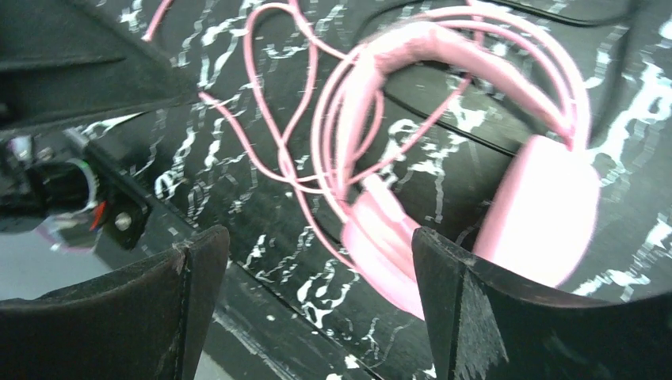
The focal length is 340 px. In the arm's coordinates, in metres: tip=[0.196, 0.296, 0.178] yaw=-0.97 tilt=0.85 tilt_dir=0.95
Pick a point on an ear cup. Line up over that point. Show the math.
Ear cup: at (376, 237)
Spot straight below the gripper: (366, 210)
Offset right in the picture: about 0.009 m
Offset up in the picture: about -0.015 m
Picture right, in the arm's axes = (cos(yaw), sin(yaw)) = (cos(-0.97), sin(-0.97)) = (0.565, -0.825)
Picture up, in the arm's axes = (-sin(yaw), cos(yaw)) = (0.825, 0.565)
Move = offset right * picture right + offset up * picture up = 0.009 * (0.565, -0.825) + (-0.015) * (0.825, 0.565) = (-0.007, -0.016) m
Target = tip + move = (0.196, 0.296) + (-0.007, -0.016) = (0.189, 0.280) m
Distance to move = sqrt((-0.007)^2 + (-0.016)^2) = 0.017 m
Already lined up (within 0.02 m)? 0.017 < 0.02, so yes
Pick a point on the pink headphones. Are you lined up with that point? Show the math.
Pink headphones: at (537, 227)
Spot straight below the gripper: (366, 210)
Offset right in the picture: about 0.095 m
Offset up in the picture: about -0.002 m
Picture right, in the arm's axes = (cos(yaw), sin(yaw)) = (cos(-0.97), sin(-0.97)) = (0.565, -0.825)
Picture up, in the arm's axes = (-sin(yaw), cos(yaw)) = (0.825, 0.565)
Move = offset right * picture right + offset up * picture up = 0.095 * (0.565, -0.825) + (-0.002) * (0.825, 0.565) = (0.052, -0.080) m
Target = tip + move = (0.196, 0.296) + (0.052, -0.080) = (0.248, 0.216) m
Distance to move = sqrt(0.052^2 + (-0.080)^2) = 0.095 m
Lined up (within 0.02 m)? 0.095 >= 0.02, so no
